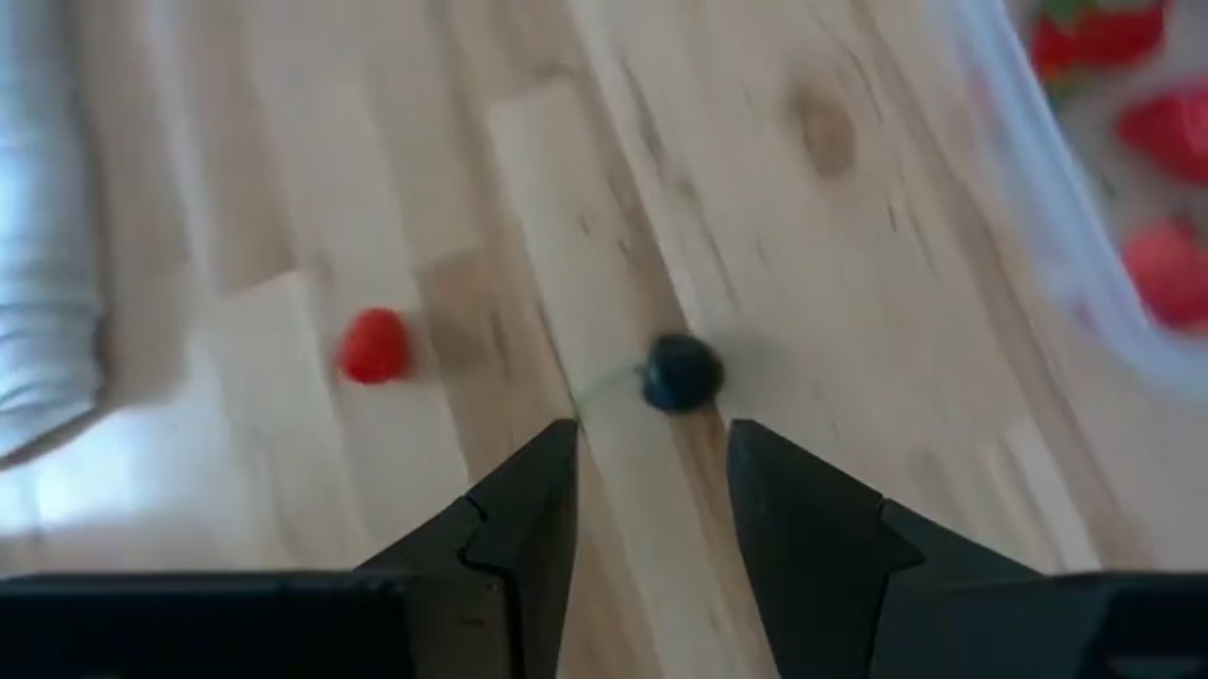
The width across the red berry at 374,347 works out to 0.9 in.
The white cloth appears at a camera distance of 9.1 in.
